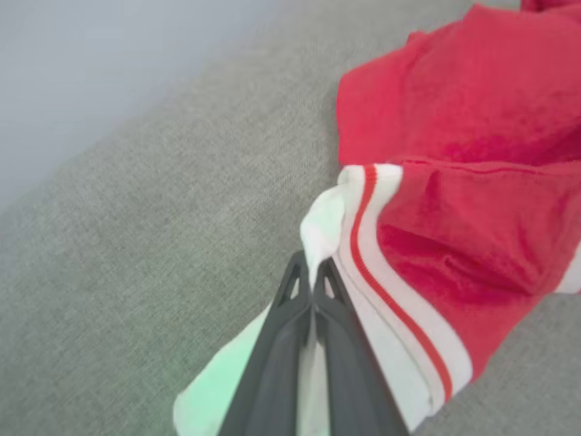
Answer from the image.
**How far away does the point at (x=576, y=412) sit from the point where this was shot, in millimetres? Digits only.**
130

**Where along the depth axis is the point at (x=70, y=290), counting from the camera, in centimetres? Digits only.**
17.0

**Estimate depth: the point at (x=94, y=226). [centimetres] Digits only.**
18.3

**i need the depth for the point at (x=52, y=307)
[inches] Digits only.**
6.6

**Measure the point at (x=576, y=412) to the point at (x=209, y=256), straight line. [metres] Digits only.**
0.202

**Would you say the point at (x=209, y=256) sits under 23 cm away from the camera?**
Yes

